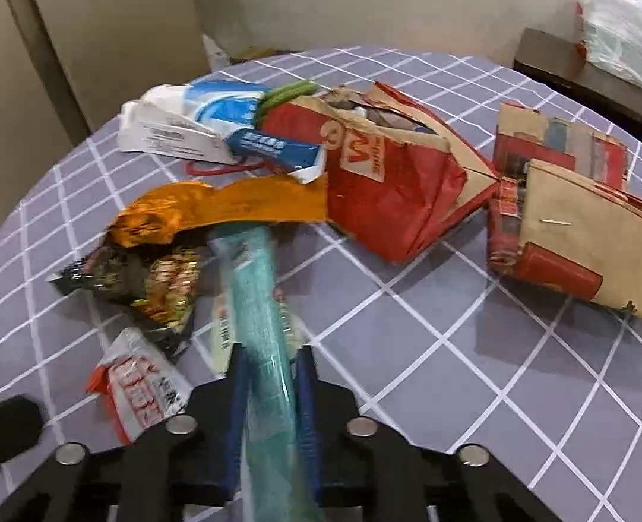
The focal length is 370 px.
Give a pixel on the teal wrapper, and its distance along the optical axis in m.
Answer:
(266, 327), 0.122 m

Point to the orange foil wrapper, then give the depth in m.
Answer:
(212, 208), 0.163 m

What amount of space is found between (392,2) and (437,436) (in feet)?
3.795

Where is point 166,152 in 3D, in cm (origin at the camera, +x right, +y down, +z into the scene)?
(-10.7, -7.7, 23.3)

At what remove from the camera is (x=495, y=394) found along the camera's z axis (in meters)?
0.119

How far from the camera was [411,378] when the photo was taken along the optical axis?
12.6 centimetres

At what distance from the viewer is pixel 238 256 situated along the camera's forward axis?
5.79 inches

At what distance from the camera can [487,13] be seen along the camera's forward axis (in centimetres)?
76.1

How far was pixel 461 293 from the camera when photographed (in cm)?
14.8

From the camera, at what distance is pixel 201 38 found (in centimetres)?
89.0

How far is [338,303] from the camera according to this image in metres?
0.149

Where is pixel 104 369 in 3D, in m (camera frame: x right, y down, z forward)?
(-0.083, 0.043, 0.120)

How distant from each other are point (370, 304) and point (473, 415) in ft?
0.199

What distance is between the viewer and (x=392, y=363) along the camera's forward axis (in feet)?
0.430

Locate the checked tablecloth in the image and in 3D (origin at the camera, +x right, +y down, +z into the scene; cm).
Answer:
(479, 374), at (6.1, 4.2, 12.5)

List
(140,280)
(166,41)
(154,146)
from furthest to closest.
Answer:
(166,41) → (154,146) → (140,280)

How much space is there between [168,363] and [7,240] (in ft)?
0.620

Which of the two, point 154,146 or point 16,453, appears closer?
point 16,453

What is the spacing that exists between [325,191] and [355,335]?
65 mm

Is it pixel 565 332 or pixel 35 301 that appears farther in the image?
pixel 35 301
